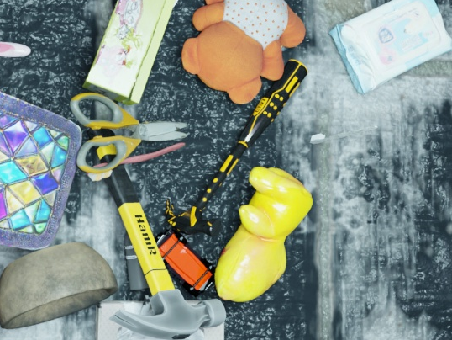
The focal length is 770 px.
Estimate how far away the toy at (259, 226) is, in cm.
107.4
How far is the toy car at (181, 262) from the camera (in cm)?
110.0
